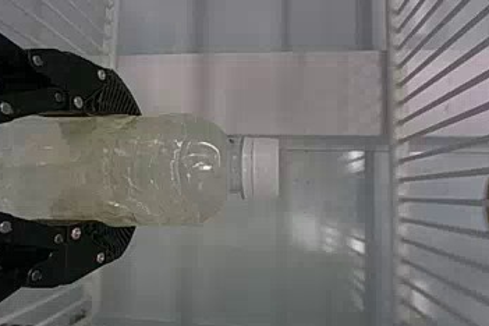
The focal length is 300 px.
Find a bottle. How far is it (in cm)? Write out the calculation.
Location: (123, 170)
Endpoints: (130, 115), (132, 224)
Size in pixels = sqrt((132 - 130)^2 + (224 - 115)^2) = 109 px
Physical size ≈ 5.4 cm
Distance = focal length * physical size / size in pixels = 300 * 5.4 / 109 = 14.9 cm
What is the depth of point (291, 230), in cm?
30.0
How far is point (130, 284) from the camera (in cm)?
30.6
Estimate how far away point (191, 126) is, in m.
0.151
